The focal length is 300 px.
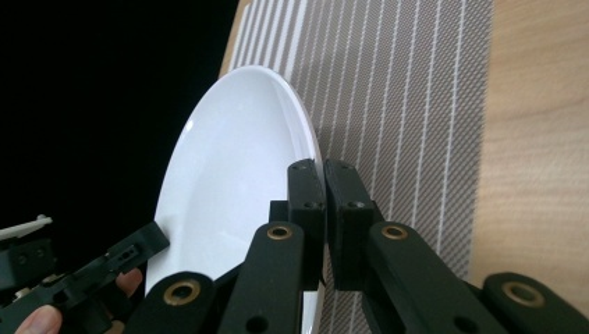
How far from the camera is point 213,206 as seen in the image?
22.5cm

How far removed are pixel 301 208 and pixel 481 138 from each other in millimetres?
91

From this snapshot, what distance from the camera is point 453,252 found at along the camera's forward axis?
0.395 feet

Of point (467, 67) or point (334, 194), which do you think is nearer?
point (334, 194)

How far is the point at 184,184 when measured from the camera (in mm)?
250

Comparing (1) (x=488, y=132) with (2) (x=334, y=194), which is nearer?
(2) (x=334, y=194)

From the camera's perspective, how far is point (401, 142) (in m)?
0.153

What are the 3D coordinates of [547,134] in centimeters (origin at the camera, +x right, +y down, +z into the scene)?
(9.0, -1.2, 10.6)

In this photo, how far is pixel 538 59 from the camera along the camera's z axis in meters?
0.115

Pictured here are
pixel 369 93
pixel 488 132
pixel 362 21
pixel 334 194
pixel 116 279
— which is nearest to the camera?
pixel 334 194

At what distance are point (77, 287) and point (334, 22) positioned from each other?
26.5 cm

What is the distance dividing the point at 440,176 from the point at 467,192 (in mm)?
13

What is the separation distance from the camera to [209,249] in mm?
215

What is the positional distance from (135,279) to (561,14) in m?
0.316

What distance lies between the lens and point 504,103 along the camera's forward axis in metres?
0.120

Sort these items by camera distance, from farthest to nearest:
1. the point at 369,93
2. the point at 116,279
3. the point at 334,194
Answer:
the point at 116,279
the point at 369,93
the point at 334,194

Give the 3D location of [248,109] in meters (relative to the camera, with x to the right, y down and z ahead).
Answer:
(-0.030, -0.037, 0.196)

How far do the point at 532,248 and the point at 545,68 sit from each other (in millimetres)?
66

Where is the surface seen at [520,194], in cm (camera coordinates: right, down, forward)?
(8.1, 1.0, 10.8)

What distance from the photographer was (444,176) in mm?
131

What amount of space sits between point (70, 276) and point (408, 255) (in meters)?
0.244

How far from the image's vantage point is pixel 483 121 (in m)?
0.124
